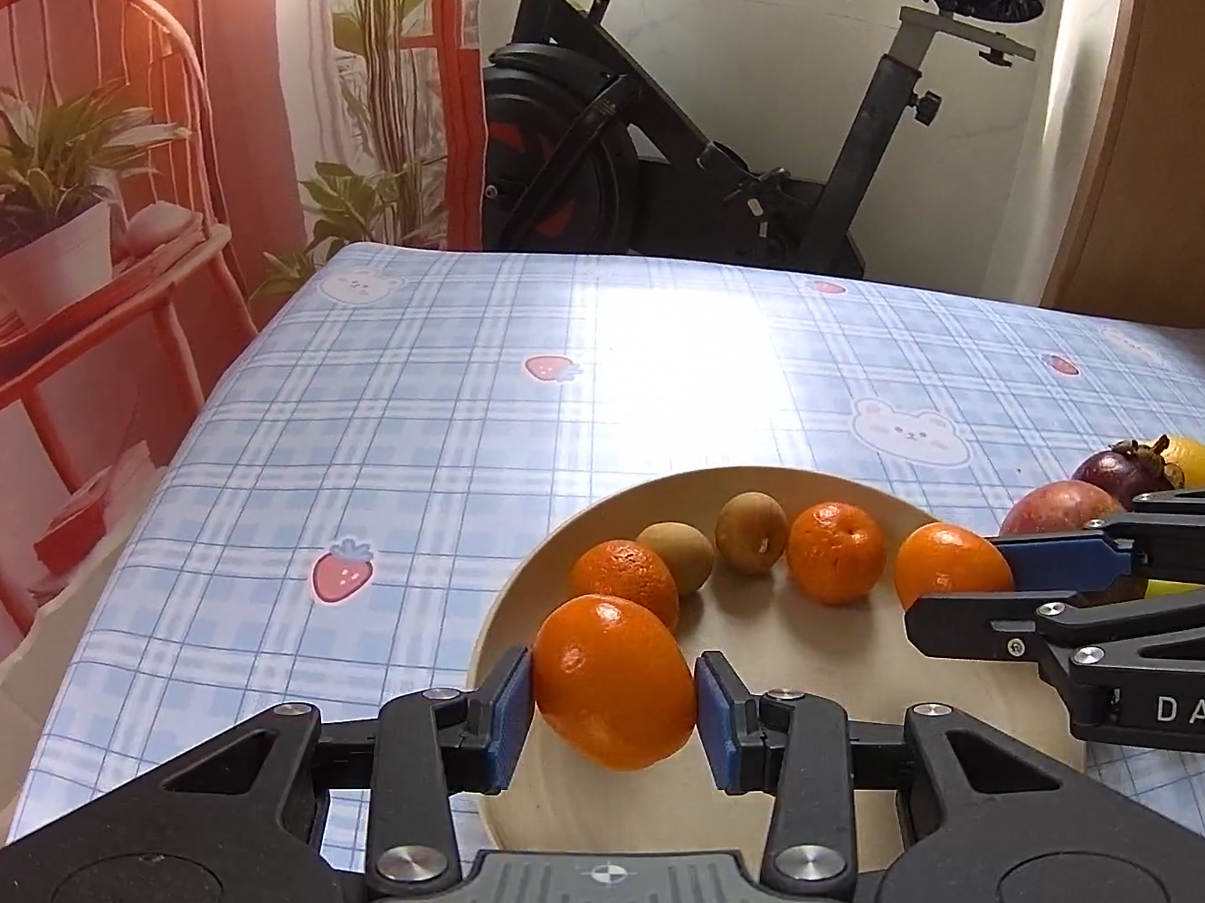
In a depth map coloured red for near and blue for far, would the tangerine @ (626, 570) be bluer than the orange @ (611, 676)? -> yes
If the camera moved only as far as the tangerine @ (626, 570) is away, would it still fall short of the orange @ (611, 676)? -> no
A vertical line starts at the photo's centre and slides sideways. To reach a side edge without ever crossing the beige plate @ (852, 656), which way should it slide, left or right? -> left
